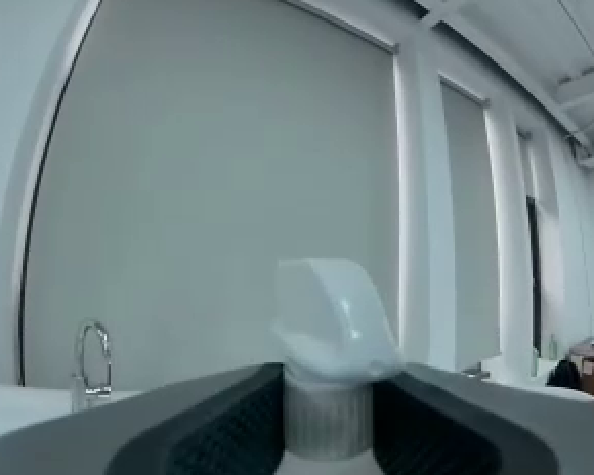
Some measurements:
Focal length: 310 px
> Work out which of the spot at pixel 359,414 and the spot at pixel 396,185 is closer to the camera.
The spot at pixel 359,414 is nearer the lens.
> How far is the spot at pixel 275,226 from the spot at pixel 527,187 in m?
Estimated: 2.48 m.
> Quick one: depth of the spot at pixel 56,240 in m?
It's roughly 0.88 m from the lens.
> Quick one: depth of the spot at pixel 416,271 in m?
Looks like 1.44 m.
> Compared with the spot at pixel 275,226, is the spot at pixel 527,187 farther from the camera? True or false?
true
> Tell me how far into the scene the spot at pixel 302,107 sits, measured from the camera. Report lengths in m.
I'd estimate 1.34 m.
